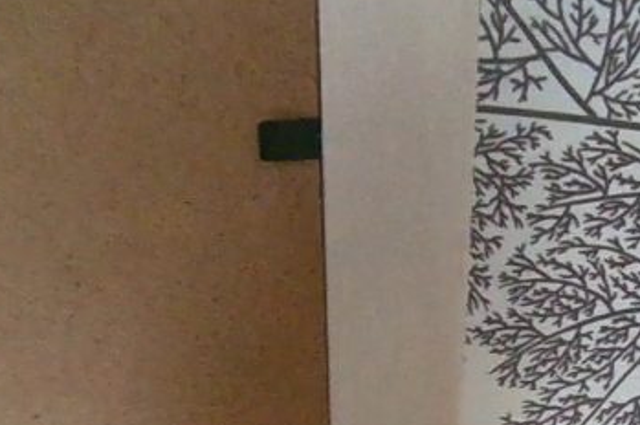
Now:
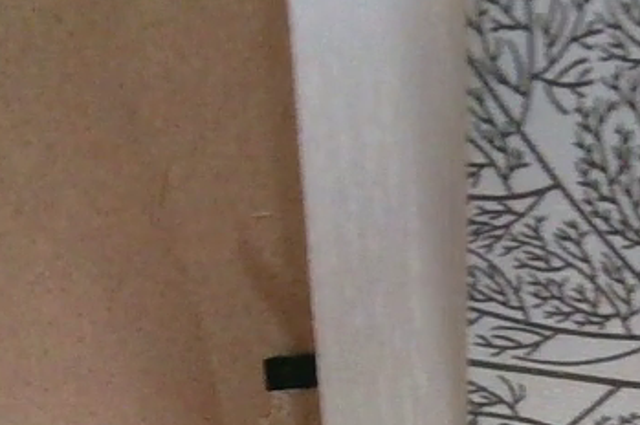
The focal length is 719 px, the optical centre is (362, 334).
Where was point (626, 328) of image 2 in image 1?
out of view
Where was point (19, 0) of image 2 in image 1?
out of view
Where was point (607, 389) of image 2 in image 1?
out of view
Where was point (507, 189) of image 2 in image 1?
out of view
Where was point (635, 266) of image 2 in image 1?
out of view
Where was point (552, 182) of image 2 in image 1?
out of view
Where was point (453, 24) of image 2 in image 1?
out of view
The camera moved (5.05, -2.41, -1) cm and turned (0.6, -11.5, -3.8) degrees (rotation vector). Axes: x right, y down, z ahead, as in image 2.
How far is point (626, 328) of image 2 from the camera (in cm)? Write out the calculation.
Match in image 1: out of view, so can't triangulate
Depth ≈ 8.5 cm
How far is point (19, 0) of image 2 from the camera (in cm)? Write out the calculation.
Match in image 1: out of view, so can't triangulate
Depth ≈ 7.6 cm
